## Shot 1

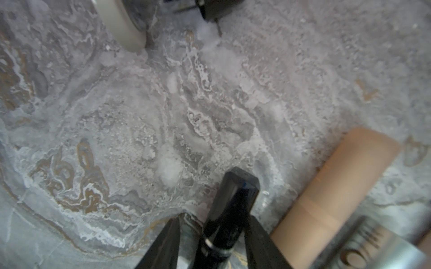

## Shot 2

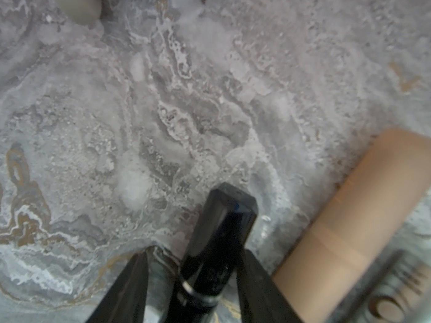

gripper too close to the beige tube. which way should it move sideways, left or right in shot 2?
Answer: left
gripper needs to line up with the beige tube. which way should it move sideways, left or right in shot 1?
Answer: right
